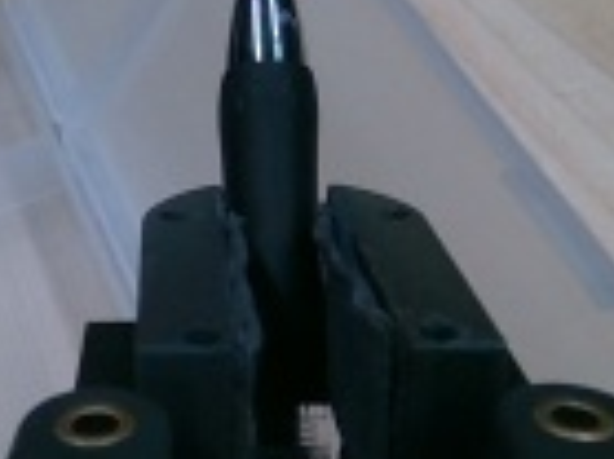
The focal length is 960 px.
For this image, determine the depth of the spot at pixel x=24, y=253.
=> 191 mm.
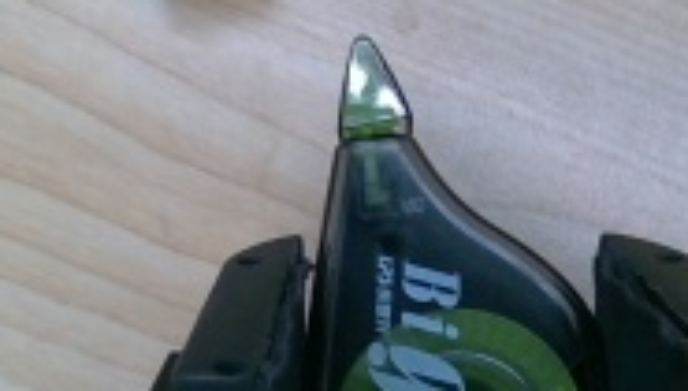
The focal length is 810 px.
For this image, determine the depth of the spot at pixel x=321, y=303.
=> 88 mm.
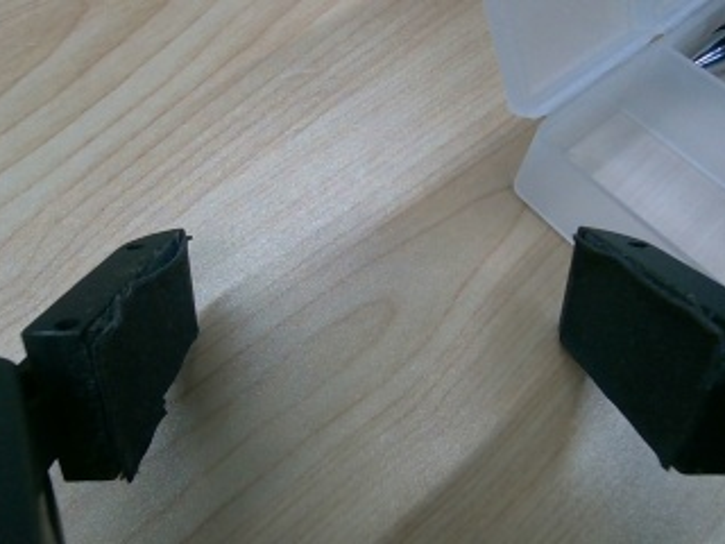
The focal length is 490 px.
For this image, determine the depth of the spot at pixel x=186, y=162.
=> 118 mm.
